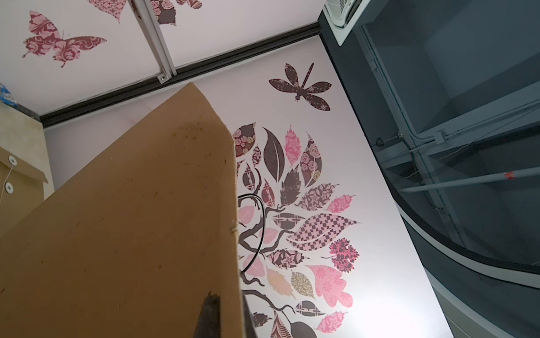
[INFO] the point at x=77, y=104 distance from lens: 0.82 m
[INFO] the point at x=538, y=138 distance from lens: 2.55 m
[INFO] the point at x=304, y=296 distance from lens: 0.86 m
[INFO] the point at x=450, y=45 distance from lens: 2.95 m
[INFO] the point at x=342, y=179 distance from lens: 0.92 m
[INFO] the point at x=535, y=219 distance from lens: 2.81 m
